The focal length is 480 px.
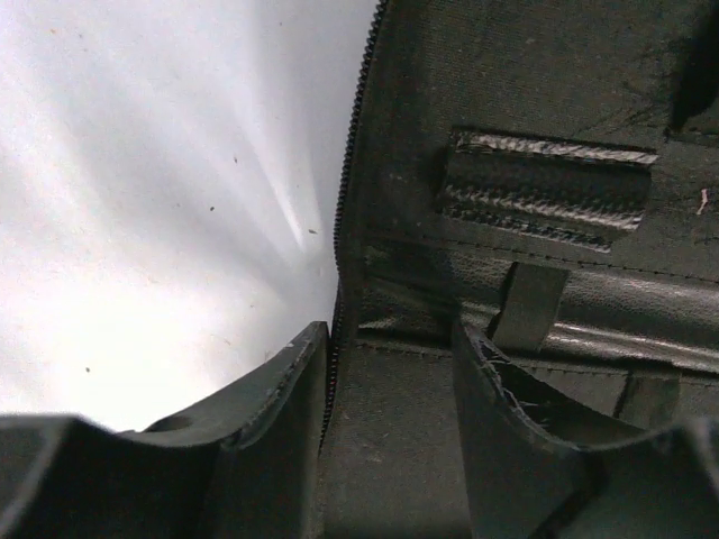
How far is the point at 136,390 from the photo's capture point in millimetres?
172

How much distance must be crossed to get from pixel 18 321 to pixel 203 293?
0.196 feet

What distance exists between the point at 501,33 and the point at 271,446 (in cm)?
10.2

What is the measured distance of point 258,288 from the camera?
154 millimetres

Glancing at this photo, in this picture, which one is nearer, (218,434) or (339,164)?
(218,434)

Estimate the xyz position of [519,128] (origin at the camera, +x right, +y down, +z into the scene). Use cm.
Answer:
(4.1, -3.6, 12.1)

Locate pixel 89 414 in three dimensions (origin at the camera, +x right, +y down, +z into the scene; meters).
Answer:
(-0.095, 0.051, 0.177)

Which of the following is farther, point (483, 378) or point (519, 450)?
point (483, 378)

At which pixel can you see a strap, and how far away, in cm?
(531, 303), 14.4 cm

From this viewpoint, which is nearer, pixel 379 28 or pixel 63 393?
pixel 379 28

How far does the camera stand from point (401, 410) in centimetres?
16.1

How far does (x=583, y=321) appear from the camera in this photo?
14.7 centimetres

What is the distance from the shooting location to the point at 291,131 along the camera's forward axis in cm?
13.2

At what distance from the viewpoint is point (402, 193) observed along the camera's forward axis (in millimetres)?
132

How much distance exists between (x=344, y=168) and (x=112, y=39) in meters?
0.06

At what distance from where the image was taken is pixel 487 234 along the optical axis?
135 mm

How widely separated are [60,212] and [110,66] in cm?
4.5

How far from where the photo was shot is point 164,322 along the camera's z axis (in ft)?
0.52
